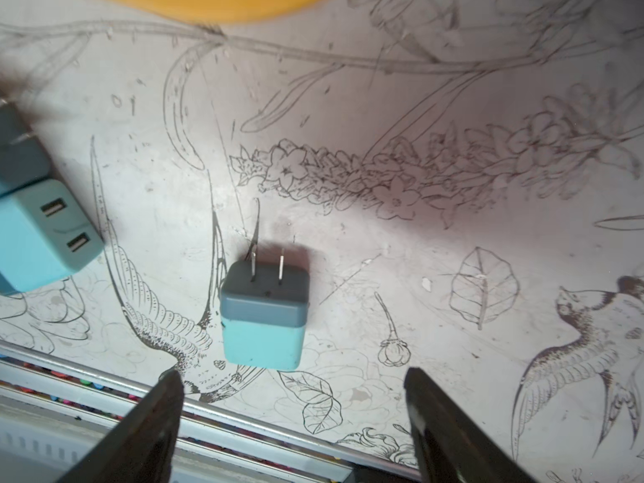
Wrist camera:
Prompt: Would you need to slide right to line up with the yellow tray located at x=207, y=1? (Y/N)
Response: N.

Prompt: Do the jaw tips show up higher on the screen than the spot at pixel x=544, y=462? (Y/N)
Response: Y.

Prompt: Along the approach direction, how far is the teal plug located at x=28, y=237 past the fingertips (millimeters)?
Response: Roughly 45 millimeters.

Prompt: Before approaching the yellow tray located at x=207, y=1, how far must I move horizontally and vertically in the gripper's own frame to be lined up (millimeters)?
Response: Left 34 millimeters / up 111 millimeters.

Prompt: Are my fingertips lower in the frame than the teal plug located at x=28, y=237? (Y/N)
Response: Y.

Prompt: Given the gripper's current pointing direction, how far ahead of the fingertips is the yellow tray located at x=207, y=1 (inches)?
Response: Roughly 2.6 inches.

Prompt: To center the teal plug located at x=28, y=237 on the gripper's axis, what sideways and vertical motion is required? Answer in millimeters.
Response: Left 117 millimeters / up 29 millimeters.

